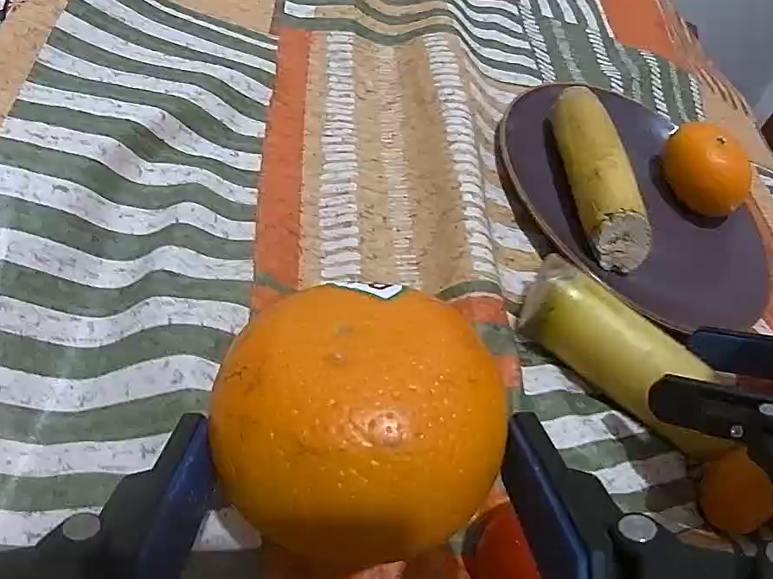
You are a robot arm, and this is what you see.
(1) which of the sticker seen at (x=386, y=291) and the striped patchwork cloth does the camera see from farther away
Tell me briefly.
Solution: The striped patchwork cloth, by depth.
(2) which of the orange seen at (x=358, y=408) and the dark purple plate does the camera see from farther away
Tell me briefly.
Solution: The dark purple plate, by depth.
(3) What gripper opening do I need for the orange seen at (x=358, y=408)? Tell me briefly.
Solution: About 6.0 cm across.
